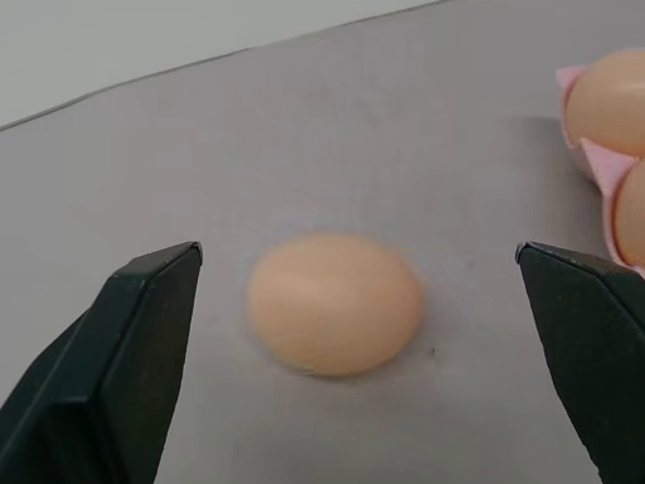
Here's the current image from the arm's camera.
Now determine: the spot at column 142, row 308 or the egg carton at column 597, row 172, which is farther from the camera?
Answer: the egg carton at column 597, row 172
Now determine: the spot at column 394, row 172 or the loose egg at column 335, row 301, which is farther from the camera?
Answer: the spot at column 394, row 172
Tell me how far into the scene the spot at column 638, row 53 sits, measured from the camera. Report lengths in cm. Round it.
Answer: 15 centimeters
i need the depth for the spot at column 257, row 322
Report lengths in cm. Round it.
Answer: 13 centimeters
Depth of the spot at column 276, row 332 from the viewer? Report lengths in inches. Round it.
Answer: 5 inches
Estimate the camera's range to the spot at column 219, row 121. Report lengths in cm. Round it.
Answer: 21 centimeters
